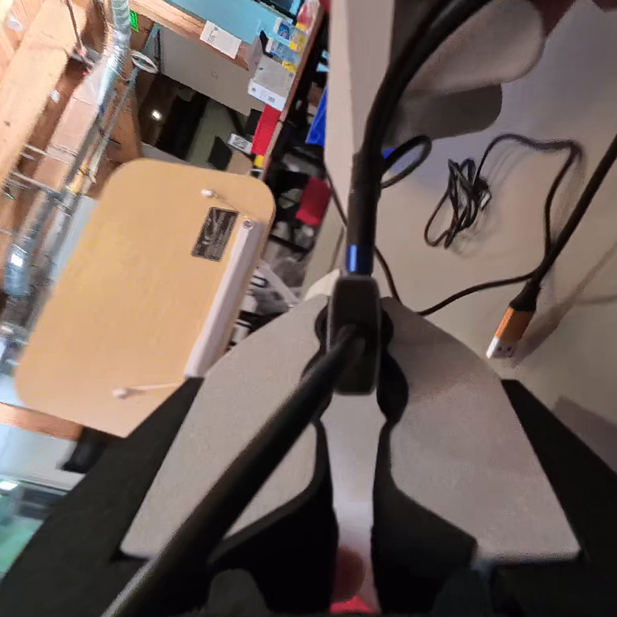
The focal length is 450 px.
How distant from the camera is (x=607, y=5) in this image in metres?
0.15

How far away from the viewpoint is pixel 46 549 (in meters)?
0.07

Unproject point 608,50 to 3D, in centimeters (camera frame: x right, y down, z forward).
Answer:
(16.1, -13.6, 23.2)

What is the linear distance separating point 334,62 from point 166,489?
113 mm

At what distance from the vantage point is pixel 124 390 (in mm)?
514

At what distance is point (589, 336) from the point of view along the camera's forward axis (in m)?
0.17

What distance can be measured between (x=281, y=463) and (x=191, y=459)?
16 mm

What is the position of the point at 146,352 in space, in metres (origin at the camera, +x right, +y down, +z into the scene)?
(-0.179, 0.053, 0.533)

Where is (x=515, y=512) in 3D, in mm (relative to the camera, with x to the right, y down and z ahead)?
(31, 31, 62)

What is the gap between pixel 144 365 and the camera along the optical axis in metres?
0.53

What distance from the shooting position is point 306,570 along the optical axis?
0.12 metres

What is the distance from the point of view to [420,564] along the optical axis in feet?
0.23

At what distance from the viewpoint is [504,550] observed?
58 mm

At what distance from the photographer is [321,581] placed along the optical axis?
12.8 cm
